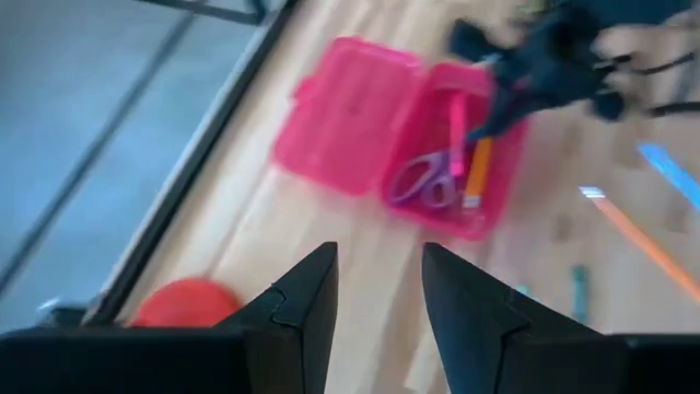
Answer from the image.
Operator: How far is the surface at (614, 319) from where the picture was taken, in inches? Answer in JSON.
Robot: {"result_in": 14.1}
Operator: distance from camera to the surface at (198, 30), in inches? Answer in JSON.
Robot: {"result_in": 72.3}
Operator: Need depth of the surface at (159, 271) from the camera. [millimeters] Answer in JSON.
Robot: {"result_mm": 462}
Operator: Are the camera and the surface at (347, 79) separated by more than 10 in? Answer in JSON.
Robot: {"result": true}
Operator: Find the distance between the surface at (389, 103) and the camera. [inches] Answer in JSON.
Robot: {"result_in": 19.7}
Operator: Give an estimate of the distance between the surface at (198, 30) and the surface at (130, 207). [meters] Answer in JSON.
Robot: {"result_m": 0.988}
